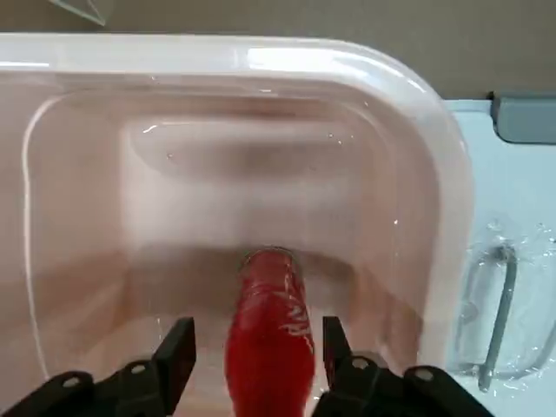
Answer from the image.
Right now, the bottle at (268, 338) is 0.036 meters from the gripper tips.
